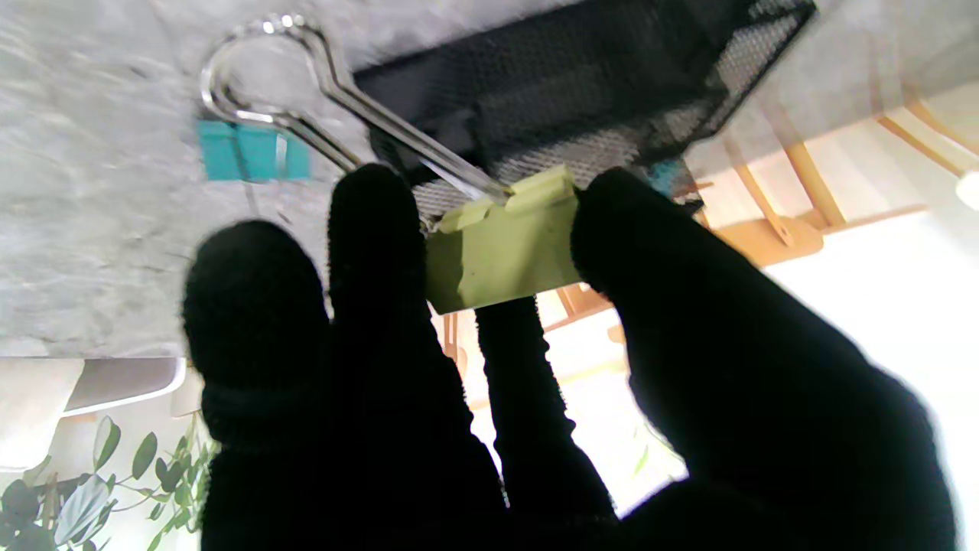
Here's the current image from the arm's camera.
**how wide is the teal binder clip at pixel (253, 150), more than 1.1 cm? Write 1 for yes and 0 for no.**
1

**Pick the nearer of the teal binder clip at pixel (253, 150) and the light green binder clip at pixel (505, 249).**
light green binder clip

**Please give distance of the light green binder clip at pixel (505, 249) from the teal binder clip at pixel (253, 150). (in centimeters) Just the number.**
16.4

